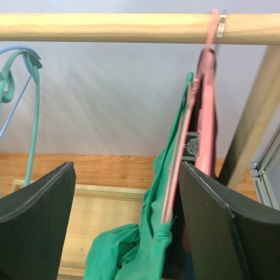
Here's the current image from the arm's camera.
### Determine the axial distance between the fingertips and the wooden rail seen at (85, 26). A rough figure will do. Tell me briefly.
Around 17cm to go.

